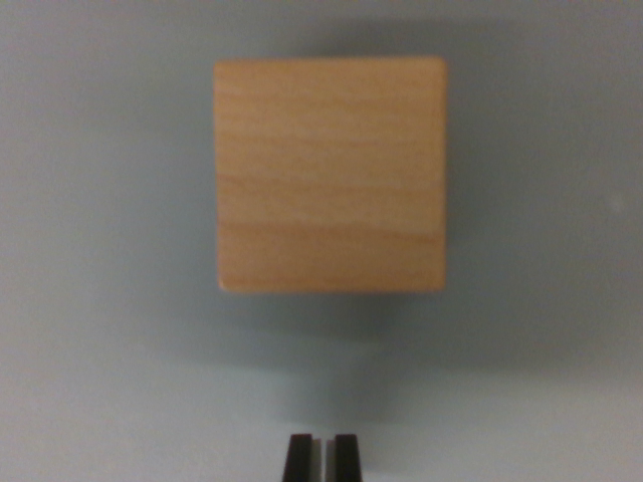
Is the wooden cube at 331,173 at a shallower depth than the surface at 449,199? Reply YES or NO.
YES

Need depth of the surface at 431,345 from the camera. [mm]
162 millimetres

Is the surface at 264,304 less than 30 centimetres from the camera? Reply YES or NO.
YES

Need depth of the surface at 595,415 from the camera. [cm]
16.2 centimetres

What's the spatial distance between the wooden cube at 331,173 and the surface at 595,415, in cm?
10.1 centimetres

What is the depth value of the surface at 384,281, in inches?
4.7 inches

